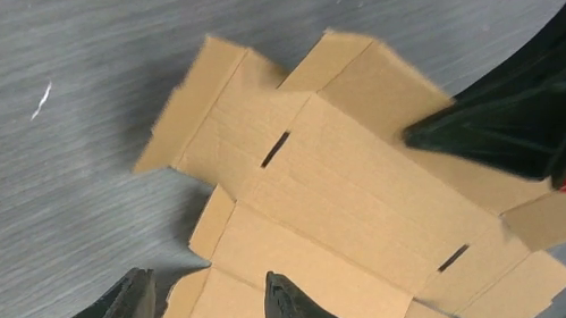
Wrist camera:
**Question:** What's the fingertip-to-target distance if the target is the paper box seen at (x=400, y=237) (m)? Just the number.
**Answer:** 0.236

